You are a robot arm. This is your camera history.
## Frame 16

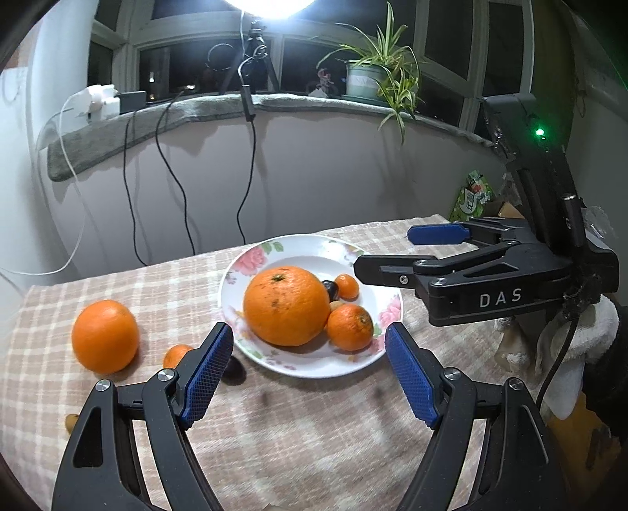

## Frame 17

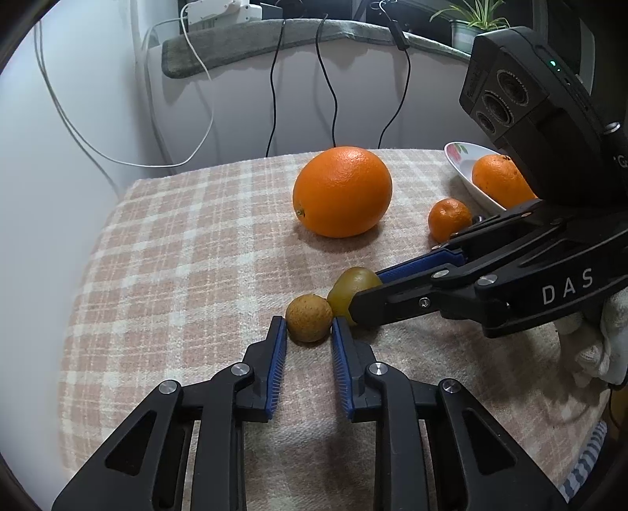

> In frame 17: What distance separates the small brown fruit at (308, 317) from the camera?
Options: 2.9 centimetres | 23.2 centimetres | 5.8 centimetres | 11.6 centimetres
11.6 centimetres
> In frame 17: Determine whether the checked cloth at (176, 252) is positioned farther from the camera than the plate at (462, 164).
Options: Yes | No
No
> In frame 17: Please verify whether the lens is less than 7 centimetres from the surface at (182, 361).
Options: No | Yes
No
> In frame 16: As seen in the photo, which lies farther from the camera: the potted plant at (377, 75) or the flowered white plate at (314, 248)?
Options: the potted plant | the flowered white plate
the potted plant
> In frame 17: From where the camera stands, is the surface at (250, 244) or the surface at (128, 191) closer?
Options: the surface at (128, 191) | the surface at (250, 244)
the surface at (250, 244)
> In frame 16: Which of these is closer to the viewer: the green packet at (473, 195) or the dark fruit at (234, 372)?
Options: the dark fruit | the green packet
the dark fruit
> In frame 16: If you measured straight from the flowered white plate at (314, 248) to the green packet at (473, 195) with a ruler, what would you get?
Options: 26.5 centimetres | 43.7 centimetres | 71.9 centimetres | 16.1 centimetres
71.9 centimetres
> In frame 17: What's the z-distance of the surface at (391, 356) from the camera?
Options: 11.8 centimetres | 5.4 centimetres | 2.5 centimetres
11.8 centimetres
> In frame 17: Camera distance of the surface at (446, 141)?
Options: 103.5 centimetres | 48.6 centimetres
48.6 centimetres
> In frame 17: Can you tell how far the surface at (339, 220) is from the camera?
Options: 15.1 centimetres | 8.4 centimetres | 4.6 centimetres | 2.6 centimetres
15.1 centimetres
